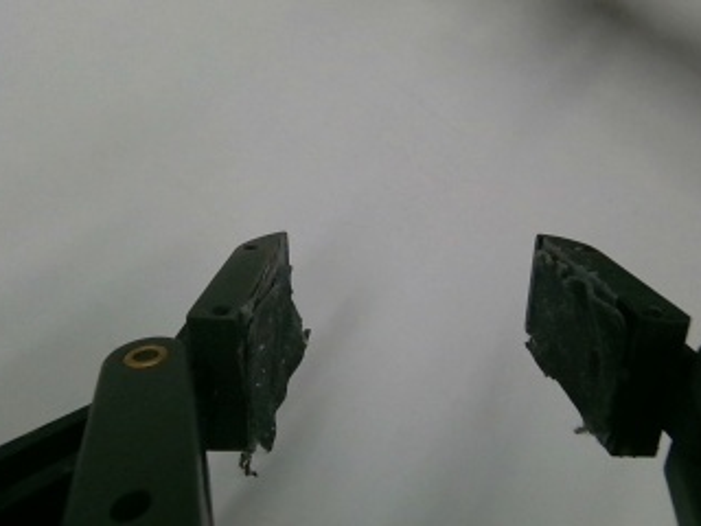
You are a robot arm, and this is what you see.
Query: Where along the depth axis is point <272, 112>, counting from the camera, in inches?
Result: Depth: 7.7 in.
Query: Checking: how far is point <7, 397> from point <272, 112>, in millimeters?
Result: About 132 mm, straight-line.
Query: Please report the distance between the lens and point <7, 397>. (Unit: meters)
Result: It's about 0.128 m away.
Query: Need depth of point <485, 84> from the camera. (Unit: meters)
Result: I'd say 0.235 m.
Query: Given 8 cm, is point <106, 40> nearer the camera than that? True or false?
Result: False.
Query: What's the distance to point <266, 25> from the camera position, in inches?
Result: Around 8.6 in.
